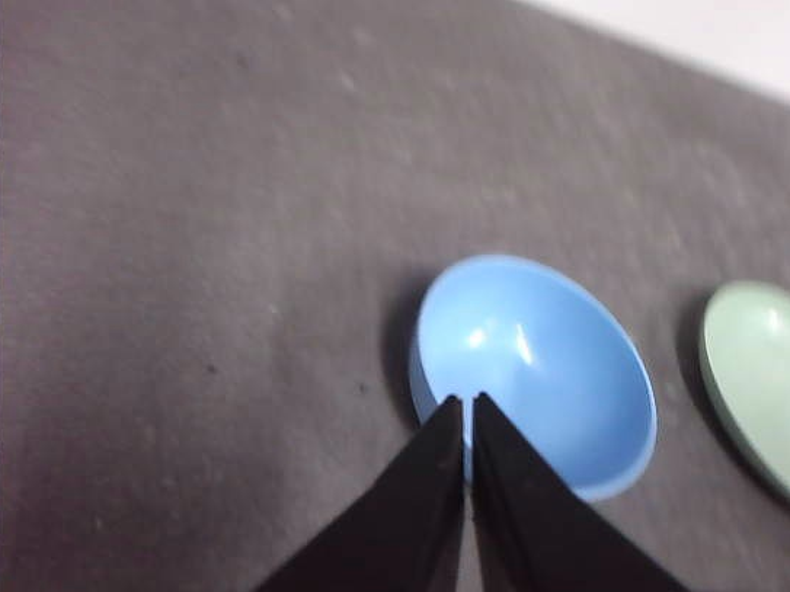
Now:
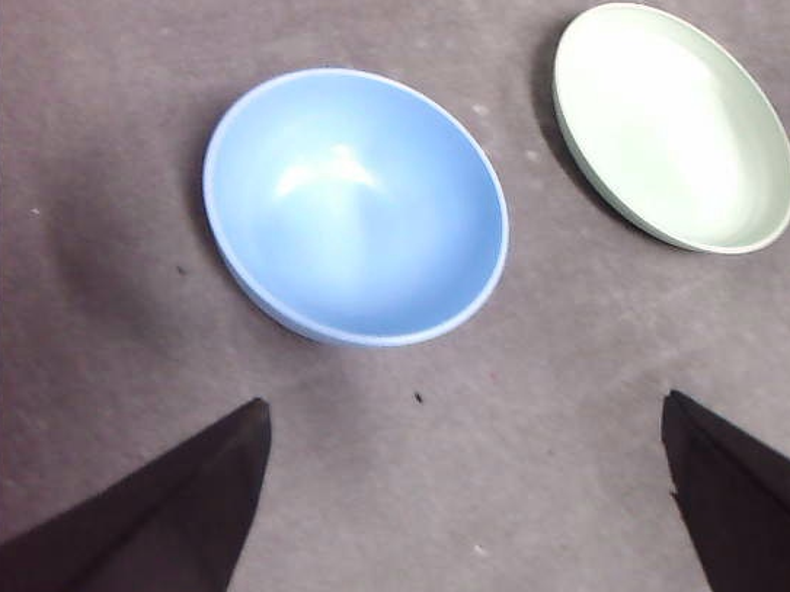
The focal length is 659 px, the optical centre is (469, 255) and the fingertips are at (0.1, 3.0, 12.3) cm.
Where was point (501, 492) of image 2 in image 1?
out of view
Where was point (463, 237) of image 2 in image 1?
[610, 429]
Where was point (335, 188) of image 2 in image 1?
[504, 360]
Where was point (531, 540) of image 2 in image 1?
out of view
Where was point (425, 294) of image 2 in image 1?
[567, 466]
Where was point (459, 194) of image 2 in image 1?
[611, 393]
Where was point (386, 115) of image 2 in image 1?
[563, 312]
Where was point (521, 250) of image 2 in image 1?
[651, 470]
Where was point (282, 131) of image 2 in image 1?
[478, 301]
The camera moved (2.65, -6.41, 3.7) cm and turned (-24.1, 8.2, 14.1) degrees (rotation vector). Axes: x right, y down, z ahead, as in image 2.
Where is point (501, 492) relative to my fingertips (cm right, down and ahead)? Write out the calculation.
Same point in image 1: out of view, so can't triangulate
Estimated depth ≈ 32.0 cm
Right of the camera = (x - centre x) × depth / focal length = (501 - 469) × 32.0 / 659 = 1.6 cm
Down from the camera = (y - centre y) × depth / focal length = (492 - 255) × 32.0 / 659 = 11.5 cm
Offset = (right, down, depth) - fingertips = (1.6, 11.5, 32.0) - (0.1, 3.0, 12.3) = (1.5, 8.5, 19.7) cm
Between the fingers? no
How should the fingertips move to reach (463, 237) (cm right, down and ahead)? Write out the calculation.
Same point in image 1: (610, 429)
Lens distortion: small
With the camera's turn undone = (610, 429) rotated by (24.1, -8.2, -14.1) degrees = (515, 122)
Parallax in y = 122 - 237 = -115 px
Pixels from centre = 122 - 255 = -133 px
Depth = (focal length × move down - pixels from centre × move ahead) / parallax = (659 × (-6.41) - (-133) × 3.7) / (-115) = (-4224.19 - (-492.1)) / (-115) = -3732.09 / (-115) = 32.5 cm
Right of the camera = (x - centre x) × depth / focal length = (463 - 469) × 32.5 / 659 = -0.3 cm
Down from the camera = (y - centre y) × depth / focal length = (237 - 255) × 32.5 / 659 = -0.9 cm
Offset = (right, down, depth) - fingertips = (-0.3, -0.9, 32.5) - (0.1, 3.0, 12.3) = (-0.4, -3.9, 20.2) cm
Between the fingers? no
